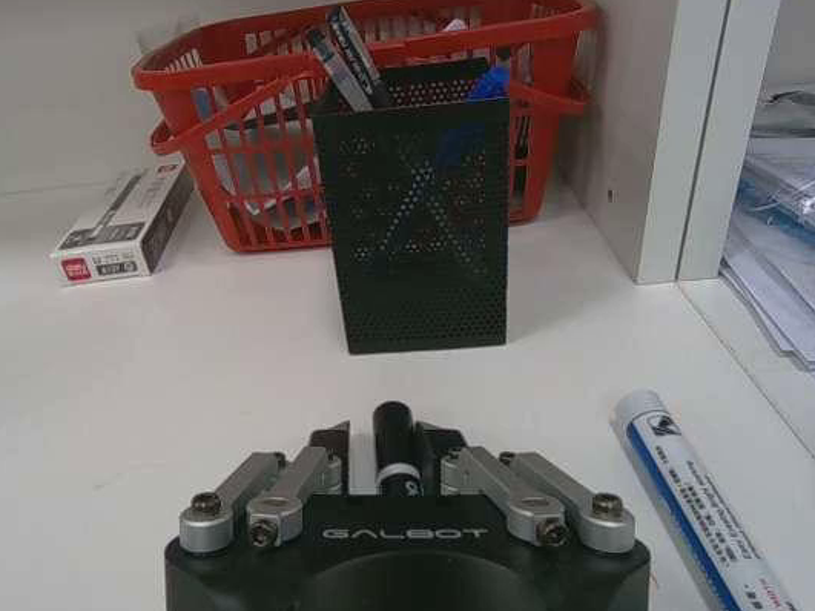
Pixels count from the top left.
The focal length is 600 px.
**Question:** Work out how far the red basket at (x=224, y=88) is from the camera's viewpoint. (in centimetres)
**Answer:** 30.2 centimetres

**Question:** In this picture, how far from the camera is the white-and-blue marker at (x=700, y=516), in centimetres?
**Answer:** 16.9 centimetres

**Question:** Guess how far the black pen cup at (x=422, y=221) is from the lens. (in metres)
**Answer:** 0.237 metres

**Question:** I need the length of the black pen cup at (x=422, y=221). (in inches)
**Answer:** 5.1 inches

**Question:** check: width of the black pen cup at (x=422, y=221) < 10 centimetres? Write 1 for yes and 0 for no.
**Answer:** 1

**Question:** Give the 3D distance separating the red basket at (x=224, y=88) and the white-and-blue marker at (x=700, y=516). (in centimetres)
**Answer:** 27.1 centimetres

